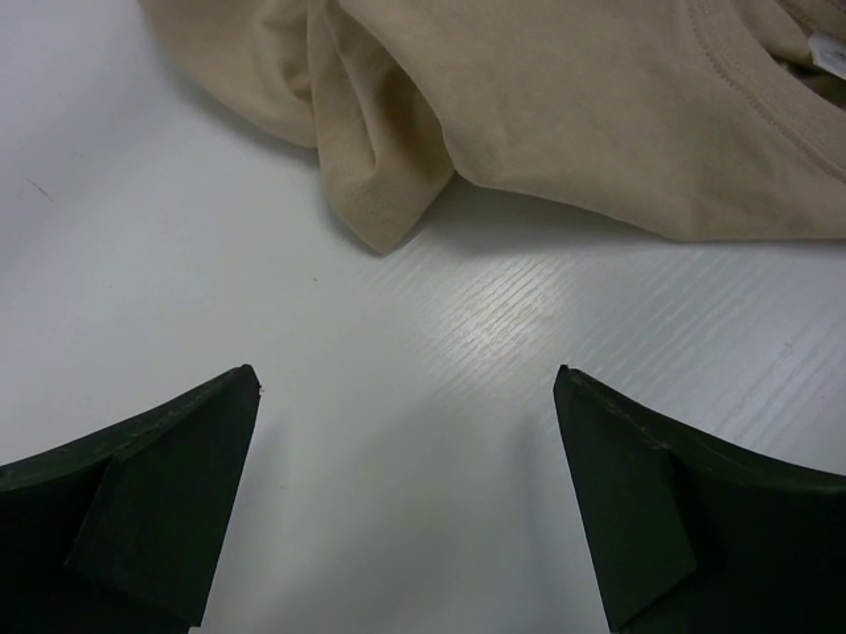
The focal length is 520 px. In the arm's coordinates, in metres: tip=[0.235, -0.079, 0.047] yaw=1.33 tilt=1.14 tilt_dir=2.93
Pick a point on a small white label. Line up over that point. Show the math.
Small white label: pixel (826, 49)
Going straight down, the gripper lands at: (419, 399)
Gap right in the picture ~ 0.160 m
Gap up in the picture ~ 0.129 m
Picture right, in the arm's axes = (cos(yaw), sin(yaw)) = (cos(1.33), sin(1.33)) = (0.238, 0.971)
Picture up, in the arm's axes = (-sin(yaw), cos(yaw)) = (-0.971, 0.238)
Move = gap right * picture right + gap up * picture up = 0.160 * (0.238, 0.971) + 0.129 * (-0.971, 0.238) = (-0.087, 0.186) m
Goal = tip + move = (0.235, -0.079) + (-0.087, 0.186) = (0.148, 0.107) m
Distance to move = sqrt((-0.087)**2 + 0.186**2) = 0.205 m
Lined up to begin with (within 0.02 m)? 0.205 >= 0.02, so no
